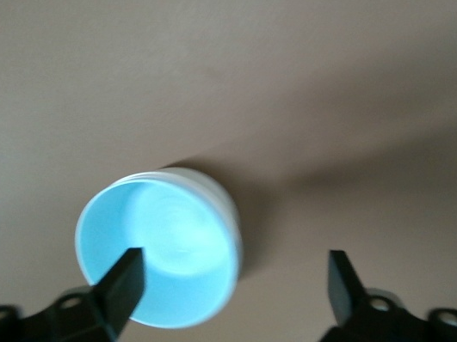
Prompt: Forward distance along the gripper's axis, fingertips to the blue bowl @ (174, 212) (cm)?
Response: 11.8 cm

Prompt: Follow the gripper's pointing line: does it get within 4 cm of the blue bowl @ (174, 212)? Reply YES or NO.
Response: NO

